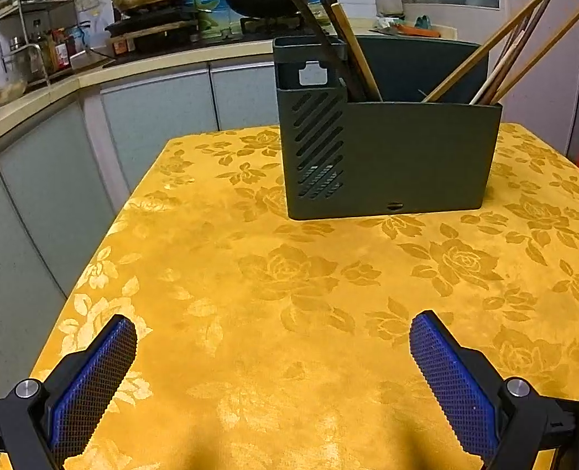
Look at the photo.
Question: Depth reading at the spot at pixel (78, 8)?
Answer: The spot at pixel (78, 8) has a depth from the camera of 1079 millimeters.

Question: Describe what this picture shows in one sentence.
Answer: A dark container holding long sticks and utensils stands on a yellow-covered table in a kitchen, with two gripper fingers reaching in from the bottom of the view.

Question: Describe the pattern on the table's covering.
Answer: It has a floral pattern of blossoms and leaves.

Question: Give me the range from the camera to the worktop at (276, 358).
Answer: The worktop at (276, 358) is at a depth of 208 millimeters.

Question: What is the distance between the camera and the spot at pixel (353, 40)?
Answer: The distance between the lens and the spot at pixel (353, 40) is 227 millimeters.

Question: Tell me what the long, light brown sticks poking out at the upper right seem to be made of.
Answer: They seem to be made of wood.

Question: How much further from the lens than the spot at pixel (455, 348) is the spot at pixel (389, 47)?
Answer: The camera's distance to the spot at pixel (389, 47) is greater than its distance to the spot at pixel (455, 348) by 174 millimeters.

